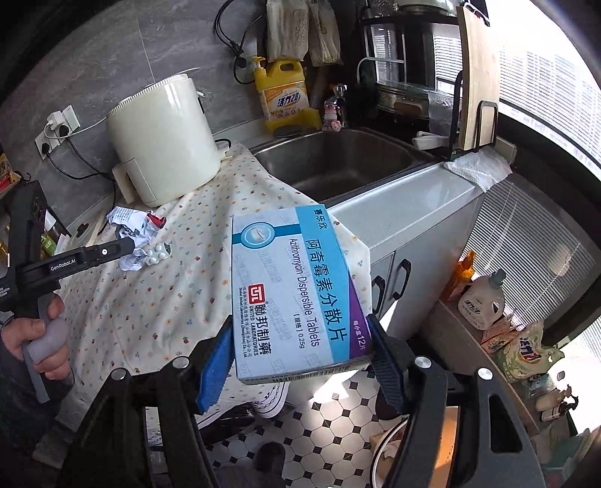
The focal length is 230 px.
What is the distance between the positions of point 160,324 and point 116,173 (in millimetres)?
423

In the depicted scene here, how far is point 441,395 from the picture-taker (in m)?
0.052

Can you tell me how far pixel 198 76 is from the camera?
1.457ft

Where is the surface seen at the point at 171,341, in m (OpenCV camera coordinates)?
(-0.144, 0.094, 0.219)

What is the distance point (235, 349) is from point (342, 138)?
601 millimetres

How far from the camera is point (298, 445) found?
779 mm

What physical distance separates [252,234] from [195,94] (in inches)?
16.65

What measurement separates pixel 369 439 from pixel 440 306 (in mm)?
653

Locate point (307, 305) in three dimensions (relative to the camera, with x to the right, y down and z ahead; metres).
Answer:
(0.003, 0.023, 0.108)

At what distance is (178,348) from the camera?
8.54 inches

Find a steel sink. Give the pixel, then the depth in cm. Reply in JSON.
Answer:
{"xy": [338, 161], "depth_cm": 60.7}

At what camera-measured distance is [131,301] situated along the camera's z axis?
0.881 ft

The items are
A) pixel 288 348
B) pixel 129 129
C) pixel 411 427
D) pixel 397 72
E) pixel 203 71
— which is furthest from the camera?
pixel 397 72

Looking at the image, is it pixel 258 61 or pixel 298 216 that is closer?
pixel 298 216

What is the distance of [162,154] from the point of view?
352mm

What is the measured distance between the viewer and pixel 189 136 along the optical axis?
36.5cm

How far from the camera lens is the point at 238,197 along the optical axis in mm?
354

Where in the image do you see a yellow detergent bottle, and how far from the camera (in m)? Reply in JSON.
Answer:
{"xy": [282, 94], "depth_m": 0.526}

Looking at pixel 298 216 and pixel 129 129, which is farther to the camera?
pixel 129 129
